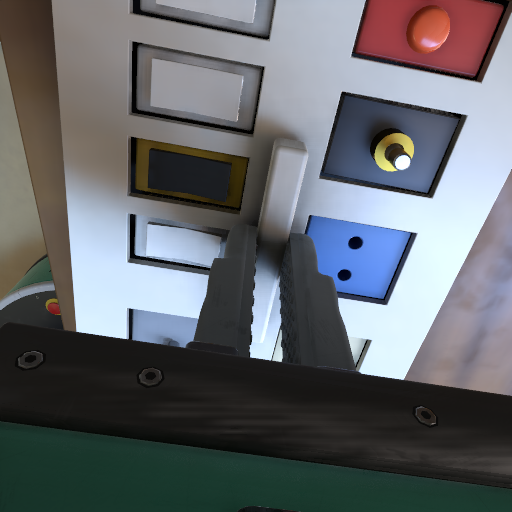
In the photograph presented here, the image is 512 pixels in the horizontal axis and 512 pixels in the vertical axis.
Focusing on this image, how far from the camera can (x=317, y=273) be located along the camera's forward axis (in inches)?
5.28

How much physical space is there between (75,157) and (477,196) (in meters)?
0.158

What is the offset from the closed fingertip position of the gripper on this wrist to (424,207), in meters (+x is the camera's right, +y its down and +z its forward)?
(0.063, -0.017, -0.005)

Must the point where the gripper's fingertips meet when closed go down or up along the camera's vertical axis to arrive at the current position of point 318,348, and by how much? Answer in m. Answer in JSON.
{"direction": "down", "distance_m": 0.026}

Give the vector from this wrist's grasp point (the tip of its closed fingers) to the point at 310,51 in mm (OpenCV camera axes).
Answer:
(13, -66, -32)

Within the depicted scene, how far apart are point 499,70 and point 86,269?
0.586ft

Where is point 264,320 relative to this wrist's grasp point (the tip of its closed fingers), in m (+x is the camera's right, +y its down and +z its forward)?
(-0.002, 0.031, 0.009)

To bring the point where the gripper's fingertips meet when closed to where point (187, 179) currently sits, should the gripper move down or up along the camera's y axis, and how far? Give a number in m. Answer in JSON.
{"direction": "up", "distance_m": 0.028}

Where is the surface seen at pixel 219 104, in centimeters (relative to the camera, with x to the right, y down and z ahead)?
(-1.3, -5.5, 14.4)

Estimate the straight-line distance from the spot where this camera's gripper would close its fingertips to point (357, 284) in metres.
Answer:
0.049

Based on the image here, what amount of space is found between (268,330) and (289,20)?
0.428 feet

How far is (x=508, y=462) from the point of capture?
6.7cm

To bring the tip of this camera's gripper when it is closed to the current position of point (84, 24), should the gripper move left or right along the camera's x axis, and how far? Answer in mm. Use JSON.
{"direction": "left", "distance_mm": 62}

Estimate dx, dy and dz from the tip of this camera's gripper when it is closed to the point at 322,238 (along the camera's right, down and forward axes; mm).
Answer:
(24, -5, 8)

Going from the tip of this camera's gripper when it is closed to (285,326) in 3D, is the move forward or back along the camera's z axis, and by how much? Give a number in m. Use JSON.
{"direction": "back", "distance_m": 0.035}

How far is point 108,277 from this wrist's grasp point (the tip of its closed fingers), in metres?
0.075

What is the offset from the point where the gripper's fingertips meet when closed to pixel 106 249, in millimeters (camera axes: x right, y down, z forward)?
(-71, 0, 9)

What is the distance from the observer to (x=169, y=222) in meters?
0.171

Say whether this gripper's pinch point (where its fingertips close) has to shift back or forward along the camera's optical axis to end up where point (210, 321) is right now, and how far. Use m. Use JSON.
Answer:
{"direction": "back", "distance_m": 0.060}

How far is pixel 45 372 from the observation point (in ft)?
0.220
